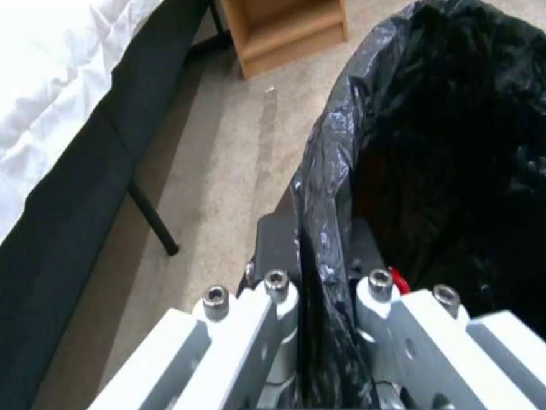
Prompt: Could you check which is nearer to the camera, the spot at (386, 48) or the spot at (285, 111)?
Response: the spot at (386, 48)

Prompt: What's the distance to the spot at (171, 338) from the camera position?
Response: approximately 0.077 m

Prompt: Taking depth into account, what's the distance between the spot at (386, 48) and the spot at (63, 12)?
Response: approximately 0.453 m

